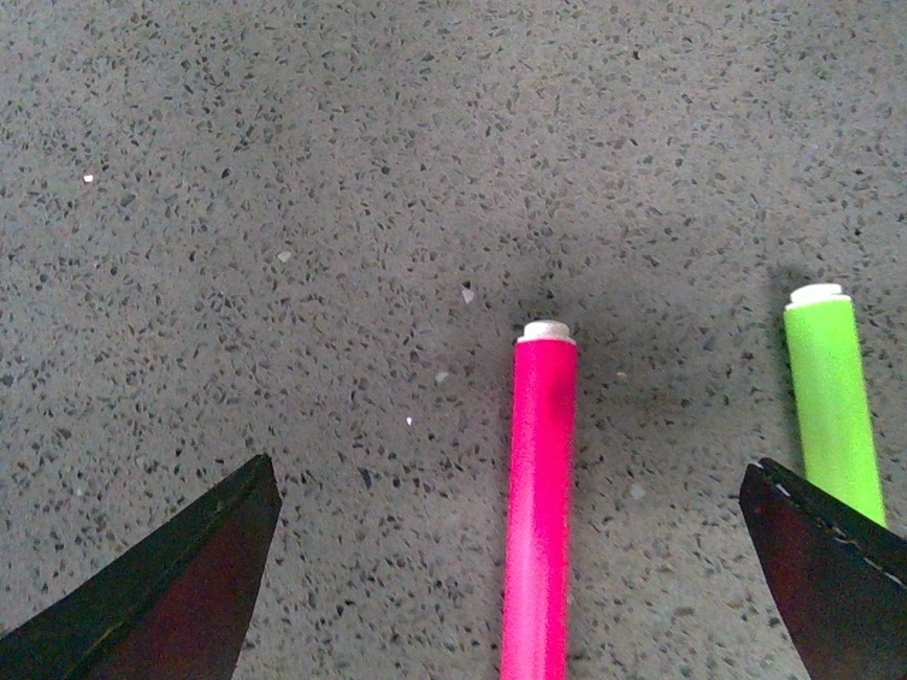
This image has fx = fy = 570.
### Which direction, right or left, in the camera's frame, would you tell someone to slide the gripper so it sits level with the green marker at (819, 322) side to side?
right

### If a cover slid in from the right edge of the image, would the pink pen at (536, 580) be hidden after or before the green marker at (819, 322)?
after

